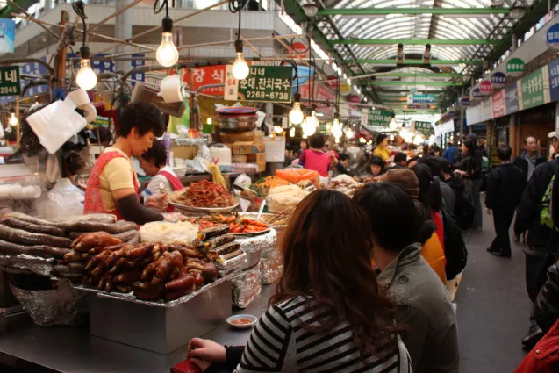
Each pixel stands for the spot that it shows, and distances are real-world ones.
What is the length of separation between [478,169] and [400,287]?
436 inches

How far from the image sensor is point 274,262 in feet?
11.0

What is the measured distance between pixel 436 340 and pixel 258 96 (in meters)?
7.42

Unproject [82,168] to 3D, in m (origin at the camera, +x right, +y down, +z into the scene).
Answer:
(-1.86, -0.17, 4.57)

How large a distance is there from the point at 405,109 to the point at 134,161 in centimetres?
5205

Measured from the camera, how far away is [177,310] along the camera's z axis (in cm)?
221

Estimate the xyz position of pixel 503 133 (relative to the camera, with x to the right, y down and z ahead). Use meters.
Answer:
(10.12, -2.39, 22.30)

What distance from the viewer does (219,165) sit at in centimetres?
876

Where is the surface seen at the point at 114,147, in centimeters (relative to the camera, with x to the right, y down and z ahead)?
(-115, -28, 338)

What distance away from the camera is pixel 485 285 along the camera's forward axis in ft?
22.8

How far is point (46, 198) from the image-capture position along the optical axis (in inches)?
164

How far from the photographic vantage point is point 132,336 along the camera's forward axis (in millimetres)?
2258

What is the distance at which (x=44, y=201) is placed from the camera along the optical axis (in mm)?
4111

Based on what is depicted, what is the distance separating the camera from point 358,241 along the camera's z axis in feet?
4.88

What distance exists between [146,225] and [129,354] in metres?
0.67

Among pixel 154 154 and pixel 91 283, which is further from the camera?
pixel 154 154

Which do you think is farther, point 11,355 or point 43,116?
point 43,116

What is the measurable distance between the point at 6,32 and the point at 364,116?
52.8 feet

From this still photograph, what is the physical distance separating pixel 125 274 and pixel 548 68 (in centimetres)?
1407

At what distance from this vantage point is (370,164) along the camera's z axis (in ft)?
30.8

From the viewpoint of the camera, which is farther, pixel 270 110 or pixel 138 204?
pixel 270 110

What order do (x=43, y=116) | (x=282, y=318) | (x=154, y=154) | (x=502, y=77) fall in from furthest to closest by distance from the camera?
(x=502, y=77) → (x=154, y=154) → (x=43, y=116) → (x=282, y=318)

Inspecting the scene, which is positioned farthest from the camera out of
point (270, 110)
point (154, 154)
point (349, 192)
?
point (270, 110)
